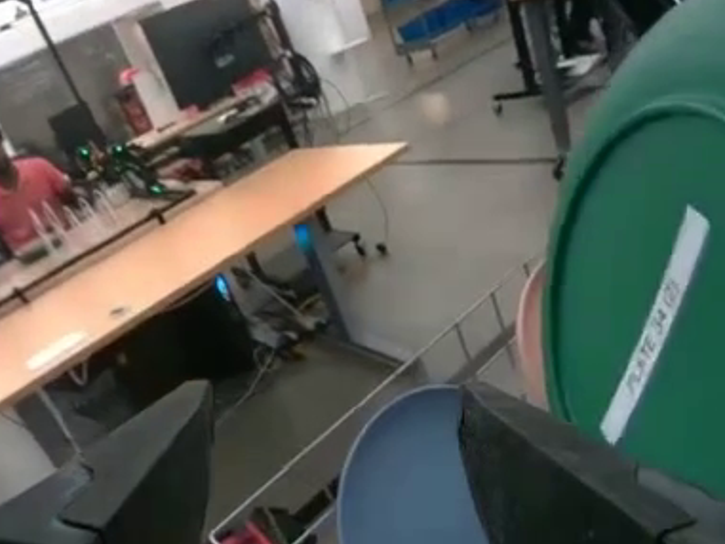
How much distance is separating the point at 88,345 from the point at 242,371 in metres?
1.169

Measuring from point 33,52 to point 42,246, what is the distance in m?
1.662

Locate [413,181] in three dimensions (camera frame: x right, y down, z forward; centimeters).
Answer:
(31.3, -57.7, 408.2)

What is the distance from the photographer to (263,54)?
9.910 feet

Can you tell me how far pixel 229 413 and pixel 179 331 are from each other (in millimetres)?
395

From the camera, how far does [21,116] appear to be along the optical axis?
3.454 meters

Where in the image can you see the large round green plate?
(705, 293)

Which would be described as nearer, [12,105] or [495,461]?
[495,461]

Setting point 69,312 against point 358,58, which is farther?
point 358,58

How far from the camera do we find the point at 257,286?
3365 mm

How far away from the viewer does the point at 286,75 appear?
2887mm

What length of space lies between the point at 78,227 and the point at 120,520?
2833 millimetres

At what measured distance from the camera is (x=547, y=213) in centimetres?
309.9

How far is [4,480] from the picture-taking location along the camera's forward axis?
2502 millimetres

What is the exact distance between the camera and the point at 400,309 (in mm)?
2766

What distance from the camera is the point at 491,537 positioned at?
0.311 feet

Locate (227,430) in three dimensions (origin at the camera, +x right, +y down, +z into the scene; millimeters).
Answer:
(-535, 627, 2359)

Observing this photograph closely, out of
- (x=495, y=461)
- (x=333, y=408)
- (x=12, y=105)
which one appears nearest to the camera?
(x=495, y=461)
